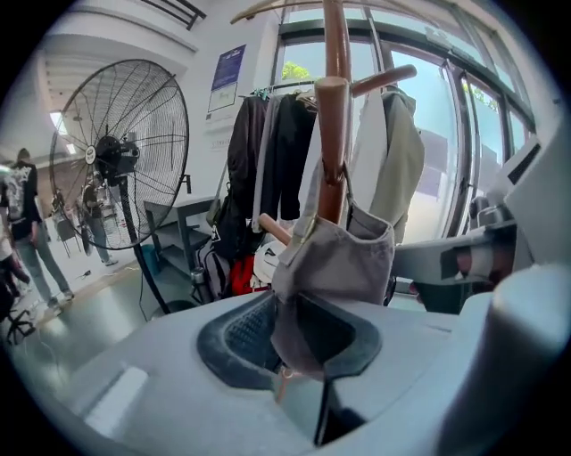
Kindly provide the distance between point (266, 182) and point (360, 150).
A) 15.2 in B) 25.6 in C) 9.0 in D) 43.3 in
A)
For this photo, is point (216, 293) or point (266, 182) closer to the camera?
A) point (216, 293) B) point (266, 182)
B)
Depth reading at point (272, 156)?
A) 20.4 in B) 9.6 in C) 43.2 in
A)
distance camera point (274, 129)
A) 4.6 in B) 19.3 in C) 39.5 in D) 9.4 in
B)
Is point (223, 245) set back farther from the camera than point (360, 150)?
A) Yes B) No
A)
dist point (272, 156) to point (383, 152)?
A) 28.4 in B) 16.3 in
B)
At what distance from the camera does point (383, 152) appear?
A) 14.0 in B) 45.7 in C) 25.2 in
A)
